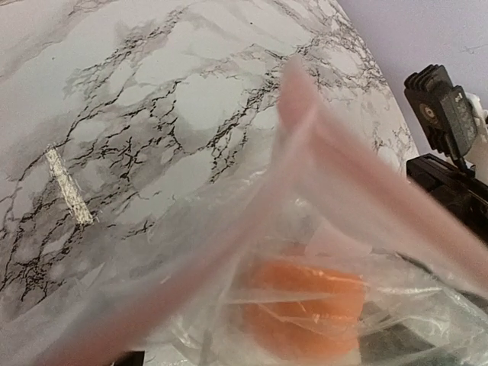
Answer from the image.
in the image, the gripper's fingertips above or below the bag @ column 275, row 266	below
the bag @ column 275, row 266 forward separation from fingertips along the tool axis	0.07 meters
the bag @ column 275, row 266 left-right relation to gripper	right
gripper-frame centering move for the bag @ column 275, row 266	0.02 meters to the right, 0.03 meters down
